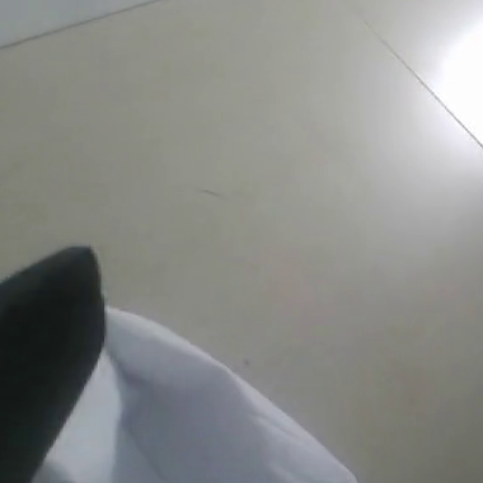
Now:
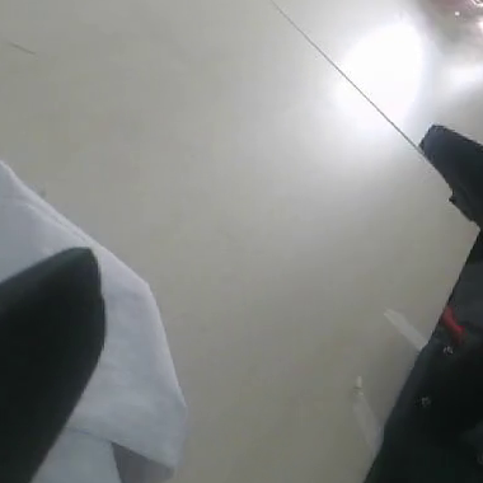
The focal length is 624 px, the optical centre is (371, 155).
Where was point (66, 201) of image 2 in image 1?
[270, 369]
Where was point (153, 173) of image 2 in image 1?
[336, 318]
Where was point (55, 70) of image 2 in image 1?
[245, 212]
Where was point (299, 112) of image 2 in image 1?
[453, 210]
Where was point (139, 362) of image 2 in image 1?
out of view
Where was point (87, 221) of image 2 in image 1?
[288, 389]
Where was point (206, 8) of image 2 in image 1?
[362, 99]
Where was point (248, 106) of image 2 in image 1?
[408, 213]
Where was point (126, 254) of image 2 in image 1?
[323, 422]
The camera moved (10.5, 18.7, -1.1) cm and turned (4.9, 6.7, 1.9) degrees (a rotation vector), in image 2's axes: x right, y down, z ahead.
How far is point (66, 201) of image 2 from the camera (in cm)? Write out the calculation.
Same point in image 1: (270, 369)
Lens distortion: small
Corrected for the turn = (270, 369) rotated by (-4.9, -6.7, -1.9) degrees = (197, 442)
Disparity in y = 442 - 201 = 241 px
Pixels from centre = 442 - 155 = 287 px
Depth = (focal length * move down - pixels from centre * move ahead) / disparity = (624 * 18.7 - 287 * (-1.1)) / 241 = (11668.8 - (-315.7)) / 241 = 11984.5 / 241 = 49.7 cm
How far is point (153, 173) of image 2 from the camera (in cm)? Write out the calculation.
Same point in image 1: (336, 318)
Lens distortion: small
Corrected for the turn = (336, 318) rotated by (-4.9, -6.7, -1.9) degrees = (267, 381)
Disparity in y = 381 - 173 = 208 px
Pixels from centre = 381 - 155 = 226 px
Depth = (focal length * move down - pixels from centre * move ahead) / disparity = (624 * 18.7 - 226 * (-1.1)) / 208 = (11668.8 - (-248.6)) / 208 = 11917.4 / 208 = 57.3 cm
